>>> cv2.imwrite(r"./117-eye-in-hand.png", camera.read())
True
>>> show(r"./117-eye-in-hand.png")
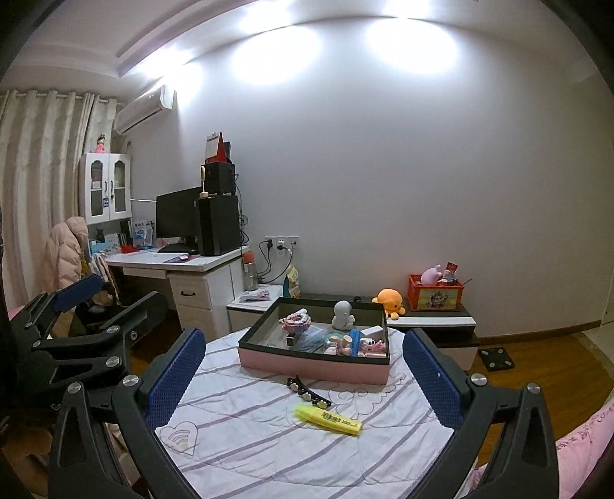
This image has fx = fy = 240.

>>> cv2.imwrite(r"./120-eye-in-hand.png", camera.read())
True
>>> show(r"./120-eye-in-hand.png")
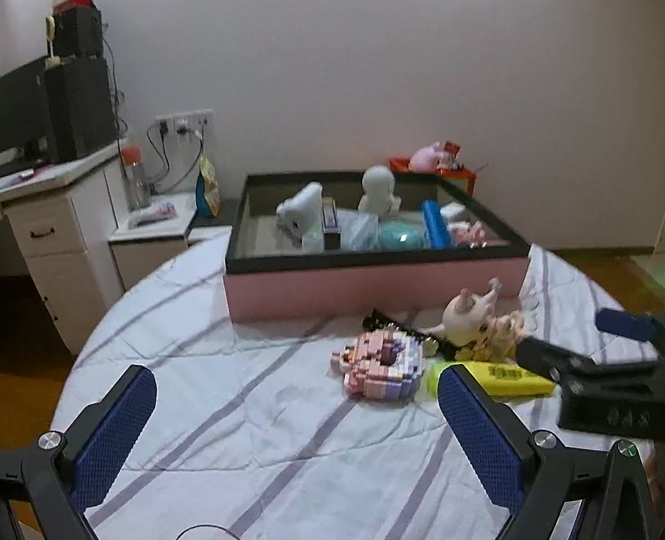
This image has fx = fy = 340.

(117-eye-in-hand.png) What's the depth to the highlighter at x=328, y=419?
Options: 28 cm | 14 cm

28 cm

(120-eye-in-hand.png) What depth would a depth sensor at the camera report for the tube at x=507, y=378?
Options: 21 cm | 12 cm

21 cm

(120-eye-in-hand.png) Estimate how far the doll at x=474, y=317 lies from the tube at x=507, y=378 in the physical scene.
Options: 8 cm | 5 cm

5 cm

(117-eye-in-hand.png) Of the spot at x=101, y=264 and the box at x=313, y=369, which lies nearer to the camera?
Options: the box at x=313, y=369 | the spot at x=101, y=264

the box at x=313, y=369

